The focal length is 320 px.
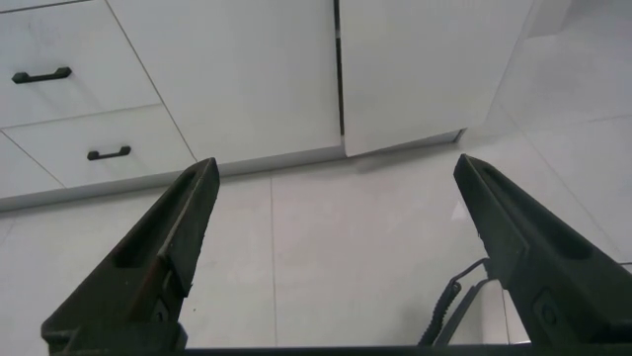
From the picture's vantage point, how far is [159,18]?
0.555 m

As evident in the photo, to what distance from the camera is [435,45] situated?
66.3 centimetres

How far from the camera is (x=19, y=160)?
2.517 feet

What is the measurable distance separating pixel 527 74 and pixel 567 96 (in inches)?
5.90

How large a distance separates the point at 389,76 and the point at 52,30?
0.635 metres

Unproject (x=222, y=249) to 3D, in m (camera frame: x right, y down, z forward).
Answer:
(-0.233, 0.163, 0.806)

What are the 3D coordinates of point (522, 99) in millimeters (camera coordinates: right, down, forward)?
(678, -278, 1055)

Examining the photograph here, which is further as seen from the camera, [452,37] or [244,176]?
[244,176]

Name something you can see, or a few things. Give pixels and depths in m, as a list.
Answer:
- cabinet door [425,68]: 0.700 m

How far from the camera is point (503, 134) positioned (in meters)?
0.963

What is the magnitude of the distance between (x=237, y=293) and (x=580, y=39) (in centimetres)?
154.3

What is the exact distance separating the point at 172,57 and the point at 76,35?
0.159 metres

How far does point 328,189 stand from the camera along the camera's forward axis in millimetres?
896

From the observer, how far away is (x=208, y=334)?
2.241 ft

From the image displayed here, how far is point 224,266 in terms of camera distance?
778mm

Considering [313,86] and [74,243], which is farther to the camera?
[74,243]

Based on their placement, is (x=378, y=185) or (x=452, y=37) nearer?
(x=452, y=37)

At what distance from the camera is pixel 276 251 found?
0.793 metres
